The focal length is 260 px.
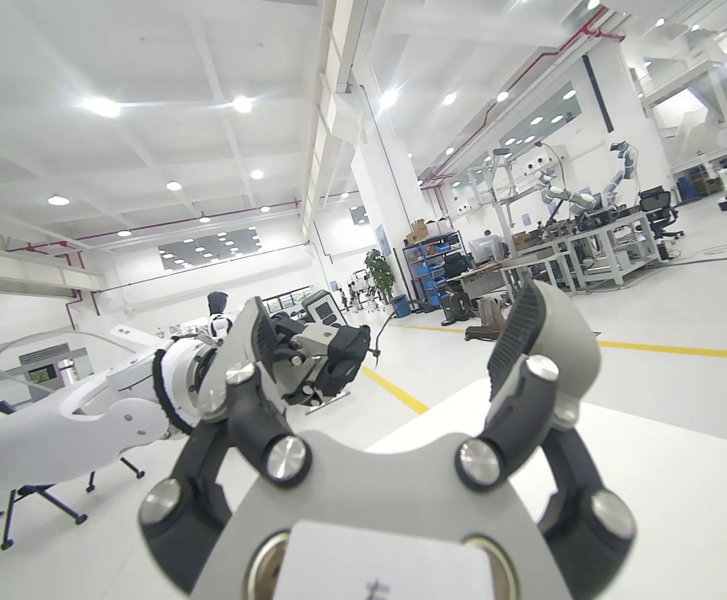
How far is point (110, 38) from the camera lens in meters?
2.989

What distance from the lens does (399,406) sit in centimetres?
212.4

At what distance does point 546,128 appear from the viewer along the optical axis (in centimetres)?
591.0

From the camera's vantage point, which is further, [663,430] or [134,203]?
[134,203]

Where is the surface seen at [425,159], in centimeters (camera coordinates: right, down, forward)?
(108.7, -328.1, 680.8)

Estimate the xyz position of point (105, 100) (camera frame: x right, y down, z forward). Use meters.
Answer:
(-3.874, -2.497, 3.476)

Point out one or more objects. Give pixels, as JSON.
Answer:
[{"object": "tie", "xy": [376, 352]}]

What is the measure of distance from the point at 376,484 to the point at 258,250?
785.9cm

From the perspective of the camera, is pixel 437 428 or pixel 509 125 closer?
pixel 437 428

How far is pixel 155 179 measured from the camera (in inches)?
205.02

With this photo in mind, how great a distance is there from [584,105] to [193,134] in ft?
25.078

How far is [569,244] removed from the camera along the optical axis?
3.243 metres

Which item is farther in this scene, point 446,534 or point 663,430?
point 663,430

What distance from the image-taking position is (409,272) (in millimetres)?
4805

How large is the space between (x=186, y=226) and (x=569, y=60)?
932.7 cm

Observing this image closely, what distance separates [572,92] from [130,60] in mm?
7582

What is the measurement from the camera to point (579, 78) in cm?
508.1

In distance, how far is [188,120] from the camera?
430.8cm
